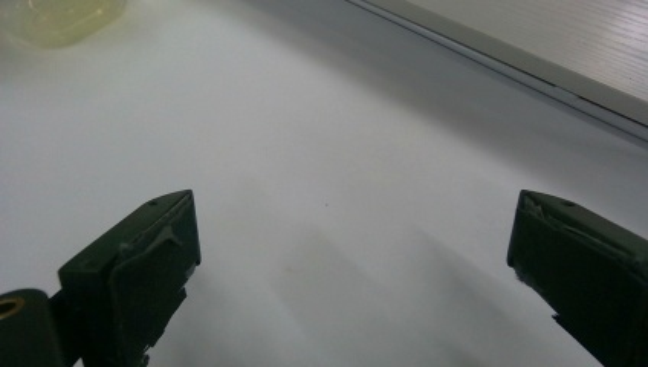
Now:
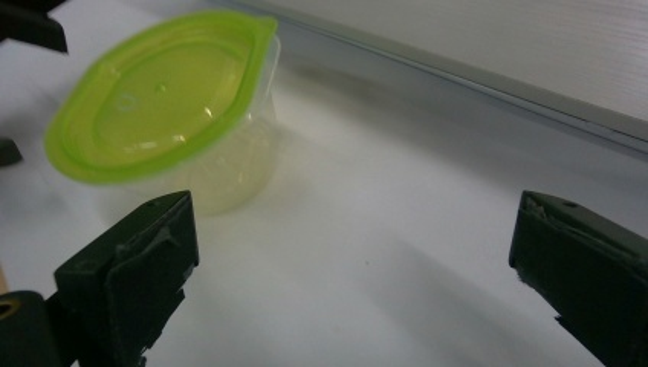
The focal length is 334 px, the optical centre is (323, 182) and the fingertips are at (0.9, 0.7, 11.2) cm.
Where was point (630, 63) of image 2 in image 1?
[601, 35]
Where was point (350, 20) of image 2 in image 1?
out of view
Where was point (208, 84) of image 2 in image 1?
out of view
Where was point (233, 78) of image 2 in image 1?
out of view
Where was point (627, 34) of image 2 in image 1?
[599, 10]
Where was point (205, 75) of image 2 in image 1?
out of view
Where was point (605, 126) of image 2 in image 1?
[572, 91]
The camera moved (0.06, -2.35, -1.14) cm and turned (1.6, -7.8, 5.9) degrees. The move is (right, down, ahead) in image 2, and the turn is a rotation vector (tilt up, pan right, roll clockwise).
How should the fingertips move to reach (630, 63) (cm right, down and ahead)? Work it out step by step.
In image 1: (601, 35)
Lens distortion: small
With the camera's turn undone = (601, 35) rotated by (-1.6, 7.8, -5.9) degrees = (664, -6)
Parallax in y = -6 - 63 = -69 px
Pixels from centre = -6 - 182 = -188 px
Depth = (focal length * move down - pixels from centre * move ahead) / parallax = (334 * (-2.35) - (-188) * (-1.14)) / (-69) = (-784.9 - 214.32) / (-69) = -999.22 / (-69) = 14.5 cm
Right of the camera: about 13.5 cm
Down from the camera: about -5.2 cm
Offset = (right, down, depth) - fingertips = (13.5, -5.2, 14.5) - (0.9, 0.7, 11.2) = (12.6, -5.9, 3.3) cm
Would the fingertips close on that exact spot? no
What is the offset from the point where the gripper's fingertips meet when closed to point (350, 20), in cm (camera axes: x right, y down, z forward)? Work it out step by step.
In image 1: out of view, so can't triangulate
Depth by eye: about 21.3 cm
Right of the camera = (x - centre x) * depth / focal length = (350 - 323) * 21.3 / 334 = 1.7 cm
Down from the camera = (y - centre y) * depth / focal length = (20 - 182) * 21.3 / 334 = -10.3 cm
Offset = (right, down, depth) - fingertips = (1.7, -10.3, 21.3) - (0.9, 0.7, 11.2) = (0.8, -11.0, 10.1) cm
Would the fingertips close on that exact spot? no
